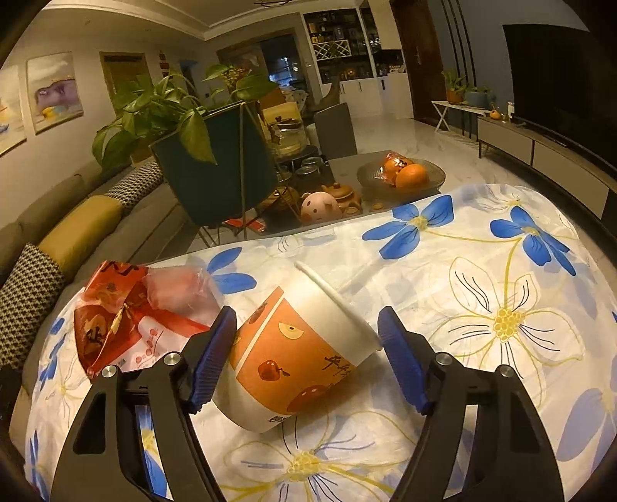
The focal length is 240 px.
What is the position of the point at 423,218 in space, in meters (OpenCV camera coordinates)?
(0.110, -0.033, 0.206)

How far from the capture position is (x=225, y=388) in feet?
0.294

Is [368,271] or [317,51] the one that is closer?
[368,271]

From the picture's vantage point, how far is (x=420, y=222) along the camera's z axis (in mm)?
203

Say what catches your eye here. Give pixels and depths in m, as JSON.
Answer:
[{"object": "floral tablecloth", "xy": [501, 270], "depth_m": 0.129}, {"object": "paper cup", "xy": [296, 355], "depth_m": 0.089}]

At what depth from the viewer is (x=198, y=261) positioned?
10.33 inches

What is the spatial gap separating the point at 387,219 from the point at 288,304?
17.0 cm

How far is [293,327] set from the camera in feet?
0.304

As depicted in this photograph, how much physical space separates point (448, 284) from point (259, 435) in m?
0.156

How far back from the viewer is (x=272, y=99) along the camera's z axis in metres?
2.308

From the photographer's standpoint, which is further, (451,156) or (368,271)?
(451,156)

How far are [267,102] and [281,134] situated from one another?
7.093 ft

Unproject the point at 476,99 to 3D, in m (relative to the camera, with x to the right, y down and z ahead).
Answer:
(1.565, -1.423, 1.447)

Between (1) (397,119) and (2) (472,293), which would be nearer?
(2) (472,293)

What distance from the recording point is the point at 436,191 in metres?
0.477

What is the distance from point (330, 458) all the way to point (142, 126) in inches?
14.29

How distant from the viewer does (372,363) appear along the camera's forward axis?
0.422 feet

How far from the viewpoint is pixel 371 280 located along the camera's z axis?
6.90 inches
